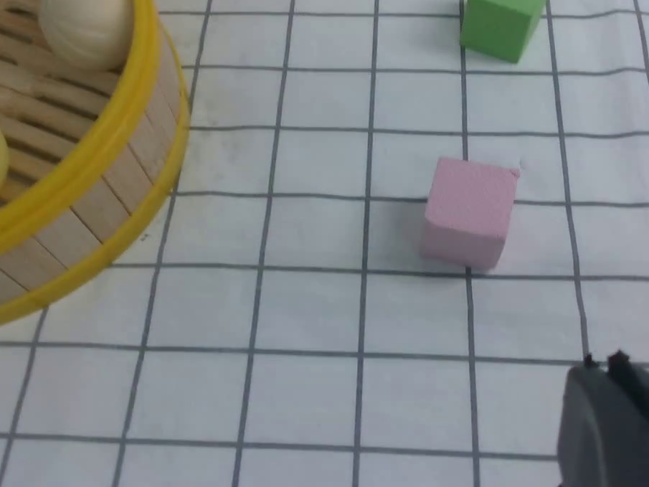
Question: Along the viewing direction, how far away is the spot at [599, 13]? Use inches. Round it.
Answer: 14 inches

Question: Need the closer of the spot at [520, 14] and the steamer basket @ [89, 196] to the camera.
Answer: The steamer basket @ [89, 196]

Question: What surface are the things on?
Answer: a white cloth with a dark grid

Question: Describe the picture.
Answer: A pink block and a green block sit on a white grid-patterned cloth, with a yellow-rimmed round basket holding a pale rounded object at the upper left and part of a dark gripper at the lower right.

Question: distance camera the spot at [372, 254]
Use inches. Round it.
Answer: 12 inches

Question: How far into the scene is the pink cube @ [469, 212], counting from the camera? Use inches. Round it.
Answer: 11 inches

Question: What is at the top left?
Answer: a round slatted basket with a yellow rim

